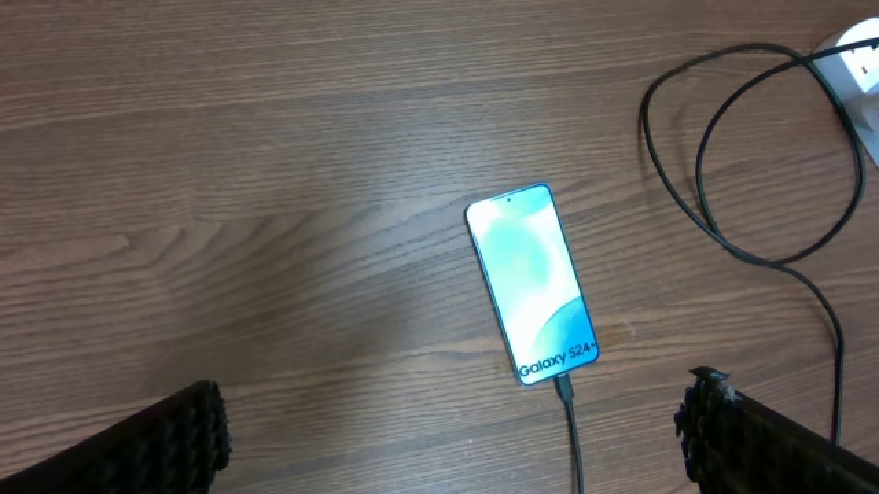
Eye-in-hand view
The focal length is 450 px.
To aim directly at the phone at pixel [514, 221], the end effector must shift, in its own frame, down.
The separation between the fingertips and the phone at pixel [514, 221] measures 28.5 centimeters.
